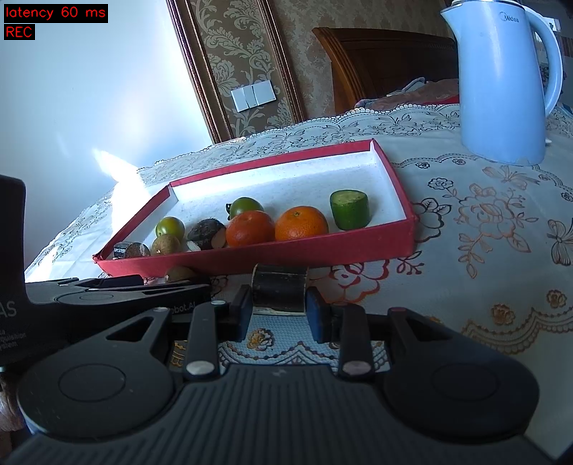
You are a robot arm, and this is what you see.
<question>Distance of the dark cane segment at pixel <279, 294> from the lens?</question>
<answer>13.6 centimetres or so.</answer>
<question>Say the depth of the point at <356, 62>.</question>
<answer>Roughly 104.8 centimetres from the viewpoint.</answer>
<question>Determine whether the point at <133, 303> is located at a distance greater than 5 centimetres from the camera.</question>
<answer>Yep</answer>
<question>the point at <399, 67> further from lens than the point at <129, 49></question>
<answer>Yep</answer>
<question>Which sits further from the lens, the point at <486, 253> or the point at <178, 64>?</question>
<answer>The point at <178, 64> is further away.</answer>
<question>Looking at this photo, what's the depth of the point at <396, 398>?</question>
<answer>Looks like 4.3 centimetres.</answer>
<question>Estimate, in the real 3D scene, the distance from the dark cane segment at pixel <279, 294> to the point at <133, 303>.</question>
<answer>Looks like 7.4 centimetres.</answer>
